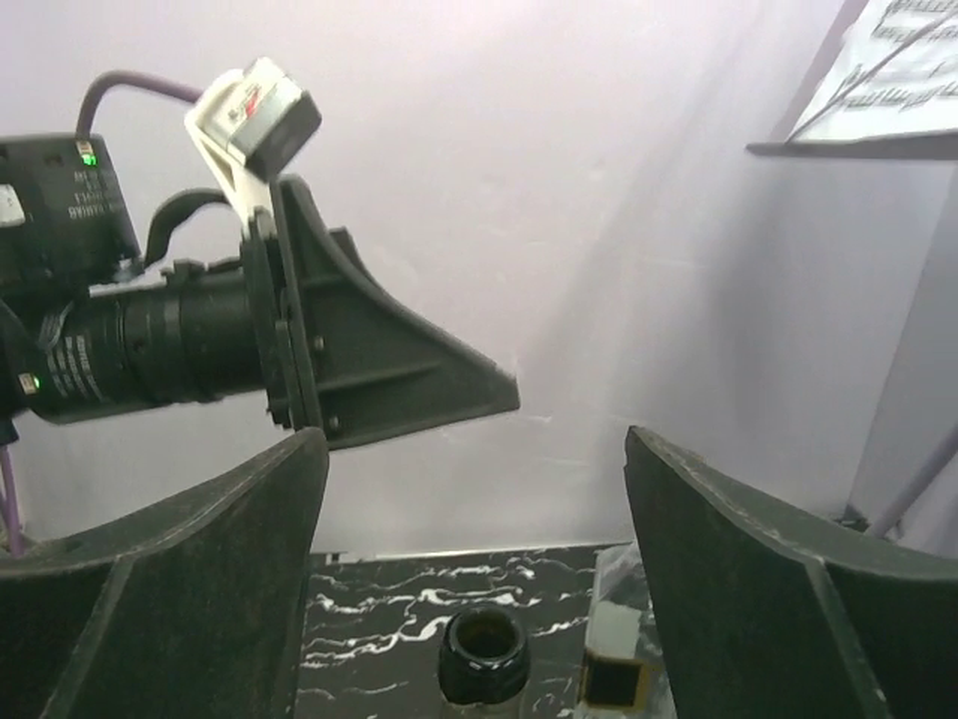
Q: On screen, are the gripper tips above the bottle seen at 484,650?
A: Yes.
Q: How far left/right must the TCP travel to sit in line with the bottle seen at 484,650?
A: Looks like 0.3 cm right.
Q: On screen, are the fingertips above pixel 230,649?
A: Yes.
